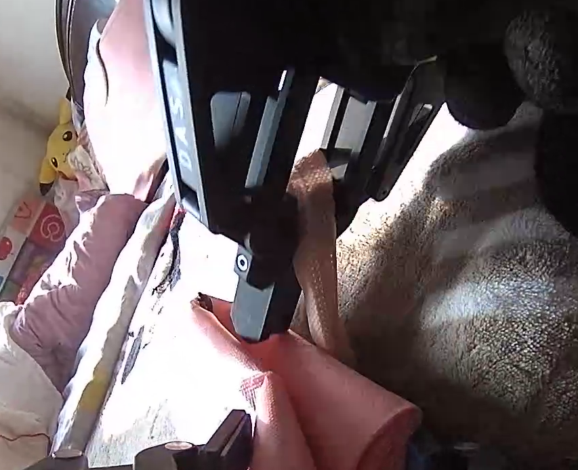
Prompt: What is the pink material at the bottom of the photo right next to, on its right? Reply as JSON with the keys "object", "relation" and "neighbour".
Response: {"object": "pink material", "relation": "next to", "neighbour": "fuzzy grey blanket"}

Prompt: Depth to the spot seen at (328,425), please. I need it in inches. Reply in plain English.
Response: It's roughly 5.2 inches from the lens.

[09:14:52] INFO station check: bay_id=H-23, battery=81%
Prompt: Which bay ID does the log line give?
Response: The log line gives the bay ID as H-23.

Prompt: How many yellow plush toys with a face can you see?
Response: Just one

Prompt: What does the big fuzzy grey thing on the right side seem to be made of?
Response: Soft, fleecy fabric

Prompt: Say how far the spot seen at (328,425) is from the point at (520,234). I need it in inches. Reply in plain English.
Response: About 2.9 inches, straight-line.

